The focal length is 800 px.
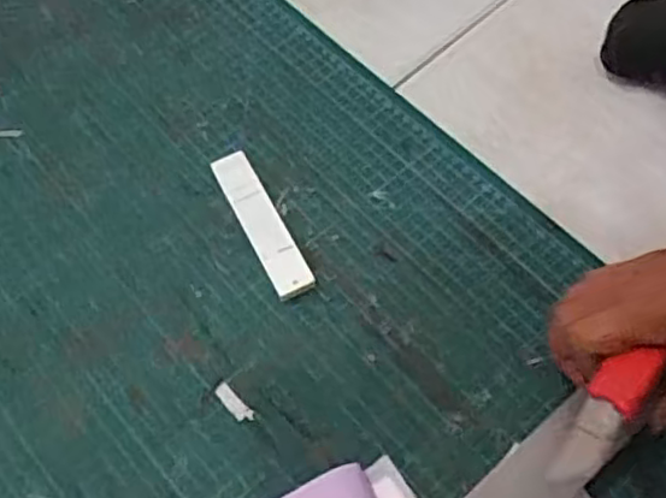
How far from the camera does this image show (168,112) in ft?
1.932

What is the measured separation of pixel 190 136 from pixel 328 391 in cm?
21.7

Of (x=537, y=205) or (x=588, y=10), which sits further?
(x=588, y=10)

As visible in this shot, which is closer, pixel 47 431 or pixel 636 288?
pixel 636 288

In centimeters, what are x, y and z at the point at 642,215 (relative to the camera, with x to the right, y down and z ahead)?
(21.4, -2.3, 54.8)

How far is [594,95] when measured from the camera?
597mm

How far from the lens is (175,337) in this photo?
20.07 inches

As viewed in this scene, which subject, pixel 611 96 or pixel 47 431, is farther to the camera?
pixel 611 96

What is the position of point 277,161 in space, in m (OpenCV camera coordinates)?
(-0.040, -0.062, 0.571)

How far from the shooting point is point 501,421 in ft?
1.554

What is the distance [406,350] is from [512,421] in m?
0.077

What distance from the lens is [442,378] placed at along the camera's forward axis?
1.607 ft

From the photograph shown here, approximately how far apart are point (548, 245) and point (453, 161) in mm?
93

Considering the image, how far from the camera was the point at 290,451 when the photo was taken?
1.532ft

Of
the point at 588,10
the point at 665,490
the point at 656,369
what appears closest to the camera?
the point at 656,369

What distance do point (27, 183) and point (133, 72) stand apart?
117 millimetres

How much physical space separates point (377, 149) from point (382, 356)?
0.160m

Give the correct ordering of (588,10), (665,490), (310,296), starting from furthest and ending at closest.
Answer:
(588,10)
(310,296)
(665,490)

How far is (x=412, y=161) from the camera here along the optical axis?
572mm

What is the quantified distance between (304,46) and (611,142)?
243 millimetres

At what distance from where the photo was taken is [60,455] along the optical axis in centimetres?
47.3

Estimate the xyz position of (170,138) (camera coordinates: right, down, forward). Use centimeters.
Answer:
(-11.7, -7.9, 57.7)

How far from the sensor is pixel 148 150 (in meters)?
0.573
